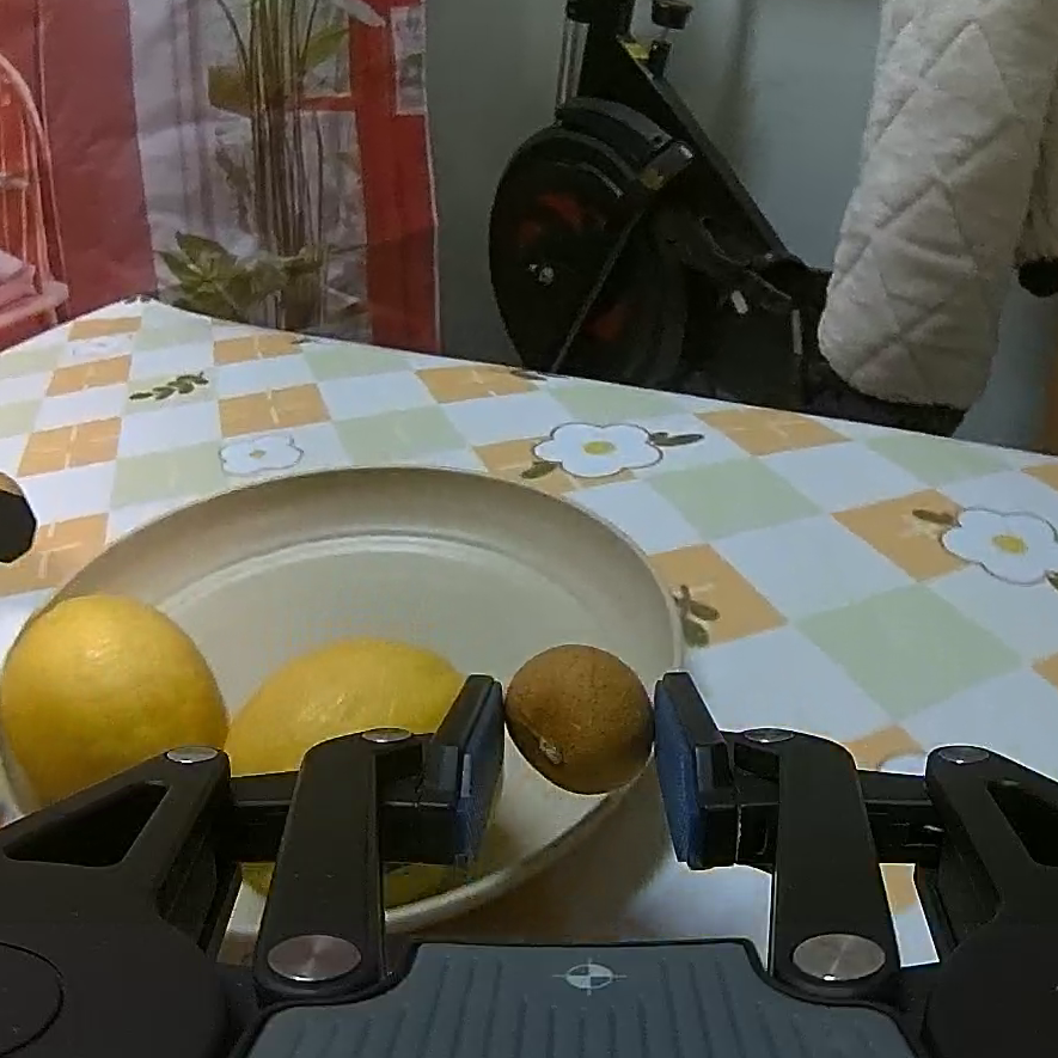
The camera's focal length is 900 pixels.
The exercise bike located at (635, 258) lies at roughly 1.235 metres from the camera.
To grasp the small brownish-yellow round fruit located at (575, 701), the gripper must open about 0.025 metres.
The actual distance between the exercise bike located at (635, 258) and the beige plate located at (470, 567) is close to 1.008 metres.
